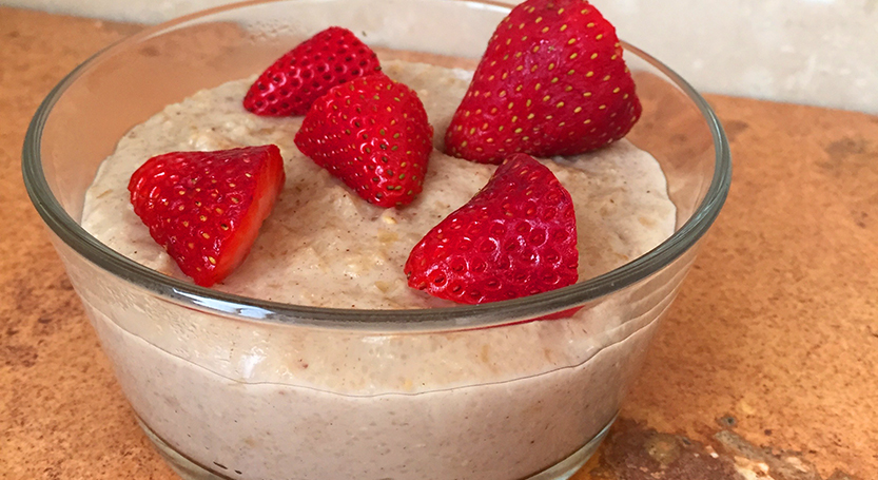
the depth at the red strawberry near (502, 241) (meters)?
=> 0.219 meters
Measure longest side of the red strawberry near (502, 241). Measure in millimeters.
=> 33 millimeters
